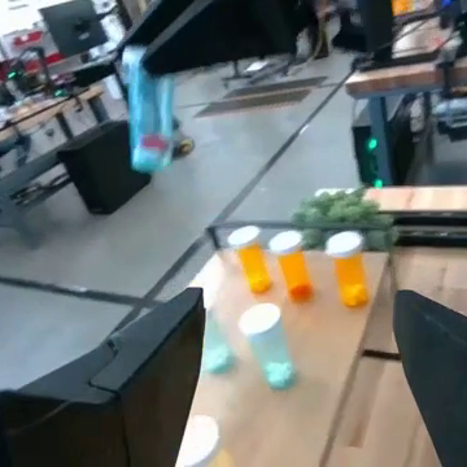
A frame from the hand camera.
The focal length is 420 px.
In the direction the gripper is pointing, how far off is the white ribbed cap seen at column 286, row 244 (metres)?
0.234
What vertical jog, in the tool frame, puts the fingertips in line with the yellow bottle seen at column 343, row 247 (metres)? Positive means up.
-0.064
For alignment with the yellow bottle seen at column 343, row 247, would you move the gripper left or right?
right
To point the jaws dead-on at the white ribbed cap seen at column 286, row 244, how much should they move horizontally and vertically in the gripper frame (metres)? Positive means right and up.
[0.002, -0.071]
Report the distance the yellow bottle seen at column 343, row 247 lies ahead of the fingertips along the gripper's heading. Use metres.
0.209
